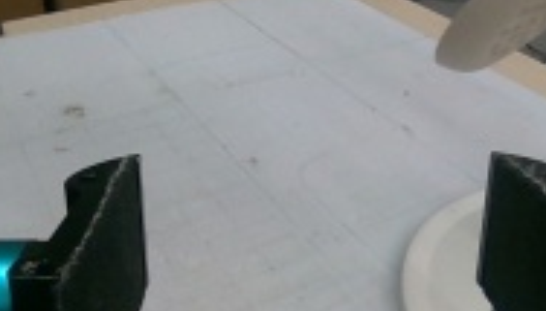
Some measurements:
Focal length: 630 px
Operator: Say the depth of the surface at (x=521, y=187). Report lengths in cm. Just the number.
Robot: 9.5
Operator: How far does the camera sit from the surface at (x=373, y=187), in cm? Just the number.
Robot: 40.9
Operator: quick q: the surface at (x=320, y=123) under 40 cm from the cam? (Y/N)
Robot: N
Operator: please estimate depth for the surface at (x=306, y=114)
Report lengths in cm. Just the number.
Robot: 48.8
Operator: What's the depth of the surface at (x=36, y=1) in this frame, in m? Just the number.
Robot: 2.058
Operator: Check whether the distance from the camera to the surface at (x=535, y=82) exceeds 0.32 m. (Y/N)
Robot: Y
